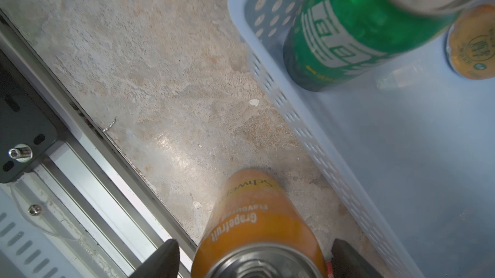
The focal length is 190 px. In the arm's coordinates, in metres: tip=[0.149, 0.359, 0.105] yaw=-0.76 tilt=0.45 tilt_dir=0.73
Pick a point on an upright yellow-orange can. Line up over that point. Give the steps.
Upright yellow-orange can: pixel (256, 218)
Spot straight below the gripper: (256, 247)
Offset right in the image ≈ -0.001 m
Offset up in the image ≈ 0.017 m
Image right, in the arm's axes = (cos(yaw), sin(yaw)) = (cos(-0.76), sin(-0.76)) = (0.725, -0.689)
Image up, in the arm's axes = (-sin(yaw), cos(yaw)) = (0.689, 0.725)
Move = offset right · image right + offset up · image up = -0.001 · (0.725, -0.689) + 0.017 · (0.689, 0.725) = (0.011, 0.013) m
Target = tip + move = (0.149, 0.359) + (0.011, 0.013) = (0.160, 0.372) m
Length of the move = √(0.011² + 0.013²) = 0.017 m
Lined up already (within 0.02 m)? 0.017 < 0.02, so yes
